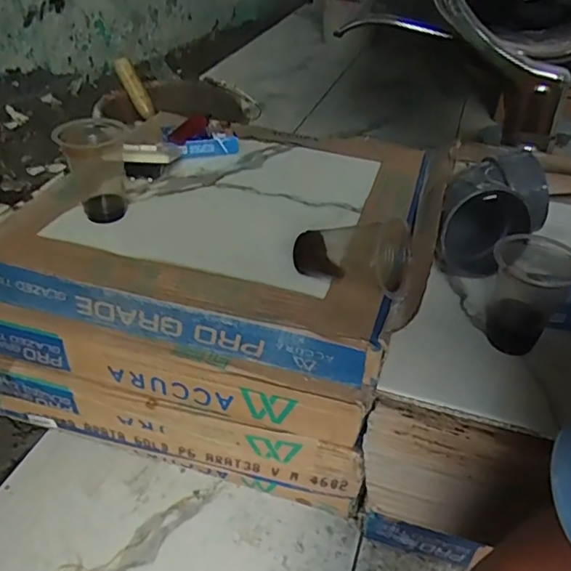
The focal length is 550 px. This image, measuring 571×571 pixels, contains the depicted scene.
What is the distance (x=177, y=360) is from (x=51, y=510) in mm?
263

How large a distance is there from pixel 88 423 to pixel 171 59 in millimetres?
1797

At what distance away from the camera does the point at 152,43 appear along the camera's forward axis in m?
2.09

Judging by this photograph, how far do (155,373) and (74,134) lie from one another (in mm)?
262

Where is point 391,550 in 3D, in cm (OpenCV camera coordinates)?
(11.3, 28.1, 58.6)

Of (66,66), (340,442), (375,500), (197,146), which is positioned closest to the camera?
(375,500)

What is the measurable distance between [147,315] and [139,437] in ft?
0.51

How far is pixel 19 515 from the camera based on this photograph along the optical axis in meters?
0.61

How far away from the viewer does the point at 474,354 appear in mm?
495

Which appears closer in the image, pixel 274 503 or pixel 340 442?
pixel 340 442

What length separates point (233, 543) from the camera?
0.59 m

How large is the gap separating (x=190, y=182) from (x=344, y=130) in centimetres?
101.2

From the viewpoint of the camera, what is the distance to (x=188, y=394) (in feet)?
1.71

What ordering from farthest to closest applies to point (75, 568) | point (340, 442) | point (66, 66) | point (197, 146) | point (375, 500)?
point (66, 66), point (197, 146), point (75, 568), point (340, 442), point (375, 500)

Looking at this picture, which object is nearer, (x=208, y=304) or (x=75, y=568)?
(x=208, y=304)

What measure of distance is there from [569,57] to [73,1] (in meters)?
1.51

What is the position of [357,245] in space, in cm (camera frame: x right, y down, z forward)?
(6.5, -3.5, 49.5)

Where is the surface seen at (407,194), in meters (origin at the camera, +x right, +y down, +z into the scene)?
(0.146, -0.110, 0.665)

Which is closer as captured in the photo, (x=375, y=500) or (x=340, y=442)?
(x=375, y=500)

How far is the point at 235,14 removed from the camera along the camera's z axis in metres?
2.55

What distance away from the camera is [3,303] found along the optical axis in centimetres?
55.8

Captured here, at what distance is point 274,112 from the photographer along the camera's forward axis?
1.63 m

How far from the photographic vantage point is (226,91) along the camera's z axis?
43.86 inches
